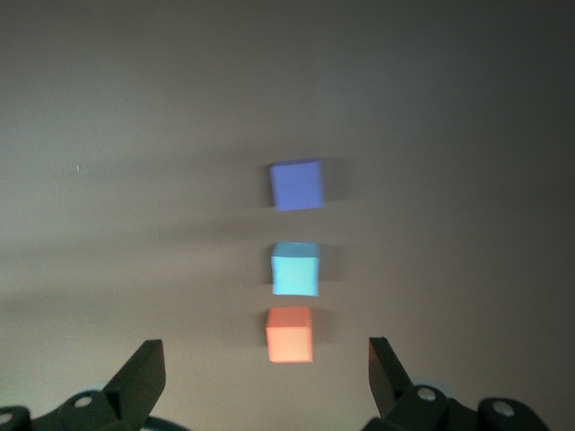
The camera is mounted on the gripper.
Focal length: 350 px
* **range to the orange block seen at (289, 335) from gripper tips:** 380 mm
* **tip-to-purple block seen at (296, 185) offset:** 23 mm right, then 67 mm up, then 297 mm forward
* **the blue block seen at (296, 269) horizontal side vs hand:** right
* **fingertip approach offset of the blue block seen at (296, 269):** 333 mm
